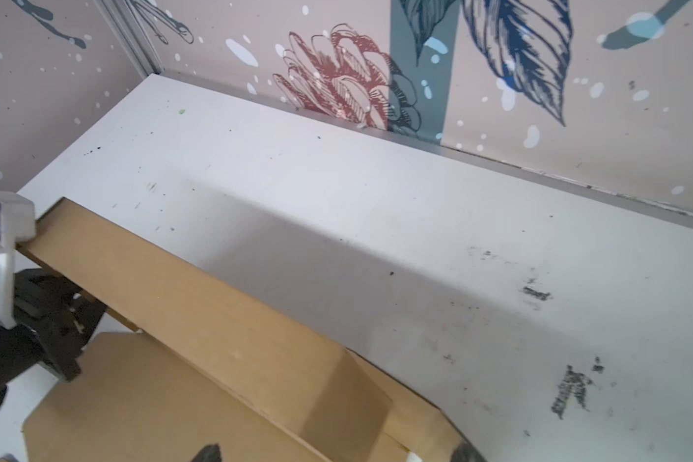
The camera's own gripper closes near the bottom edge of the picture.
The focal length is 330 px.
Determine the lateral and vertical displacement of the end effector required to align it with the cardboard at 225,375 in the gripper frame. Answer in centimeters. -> Shift 6.1 centimeters to the left and 4.7 centimeters down.
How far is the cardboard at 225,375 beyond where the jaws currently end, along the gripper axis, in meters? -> 0.083 meters more.
